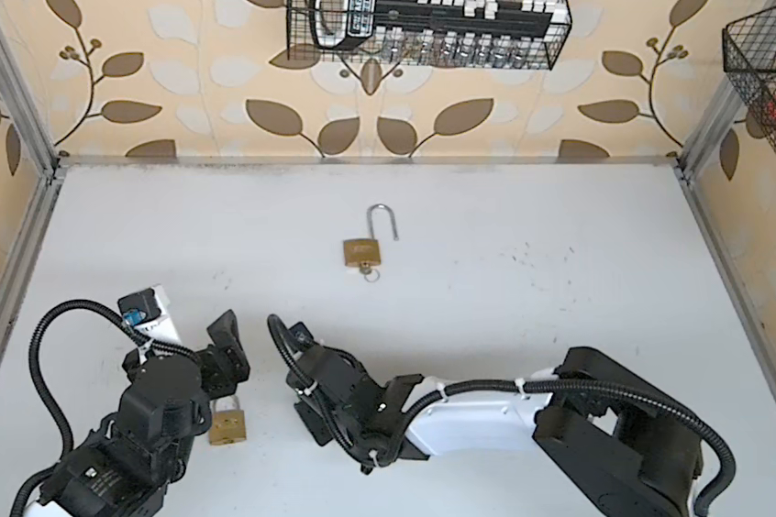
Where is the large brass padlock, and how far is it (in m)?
(358, 249), 1.084 m
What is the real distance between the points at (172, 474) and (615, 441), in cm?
38.4
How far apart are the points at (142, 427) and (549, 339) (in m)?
0.644
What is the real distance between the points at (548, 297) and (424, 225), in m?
0.228
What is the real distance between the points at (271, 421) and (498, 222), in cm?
49.8
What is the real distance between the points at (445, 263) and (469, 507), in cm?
37.9
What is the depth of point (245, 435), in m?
0.902
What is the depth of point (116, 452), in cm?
60.2
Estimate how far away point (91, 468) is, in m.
0.576
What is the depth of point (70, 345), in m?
0.687
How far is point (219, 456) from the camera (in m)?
0.894
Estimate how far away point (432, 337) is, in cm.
99.7
